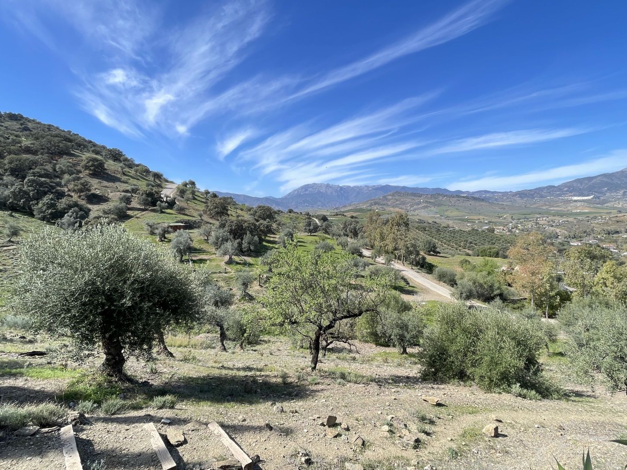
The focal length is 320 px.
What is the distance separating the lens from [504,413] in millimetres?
13118

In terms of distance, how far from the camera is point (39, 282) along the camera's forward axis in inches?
441

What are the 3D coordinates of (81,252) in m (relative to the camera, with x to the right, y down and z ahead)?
(-8.24, 0.64, 11.80)

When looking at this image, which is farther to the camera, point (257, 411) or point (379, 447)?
point (257, 411)

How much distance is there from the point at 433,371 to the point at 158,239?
56.2 m

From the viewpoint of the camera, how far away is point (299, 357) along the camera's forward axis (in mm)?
24370

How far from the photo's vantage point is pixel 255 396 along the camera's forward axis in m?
13.1

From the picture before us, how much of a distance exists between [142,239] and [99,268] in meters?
2.98

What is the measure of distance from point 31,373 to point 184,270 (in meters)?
6.28

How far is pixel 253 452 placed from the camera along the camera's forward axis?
8.67 meters

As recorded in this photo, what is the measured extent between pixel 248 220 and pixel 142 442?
71144 millimetres

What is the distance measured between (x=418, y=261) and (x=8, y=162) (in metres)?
96.7

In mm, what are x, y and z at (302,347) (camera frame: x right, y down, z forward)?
(-911, 10226, 29242)

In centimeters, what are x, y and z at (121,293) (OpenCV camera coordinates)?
(-686, 211, 1182)

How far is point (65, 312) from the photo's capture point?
1127 cm

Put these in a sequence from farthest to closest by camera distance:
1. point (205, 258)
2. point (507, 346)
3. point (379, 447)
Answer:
1. point (205, 258)
2. point (507, 346)
3. point (379, 447)

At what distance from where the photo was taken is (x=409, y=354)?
28451mm

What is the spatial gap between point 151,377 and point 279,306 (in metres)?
6.32

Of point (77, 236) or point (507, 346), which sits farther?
point (507, 346)

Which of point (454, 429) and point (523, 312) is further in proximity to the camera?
point (523, 312)

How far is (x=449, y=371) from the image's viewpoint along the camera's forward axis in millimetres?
18536

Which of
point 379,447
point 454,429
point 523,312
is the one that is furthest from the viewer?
point 523,312

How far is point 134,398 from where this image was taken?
11423mm
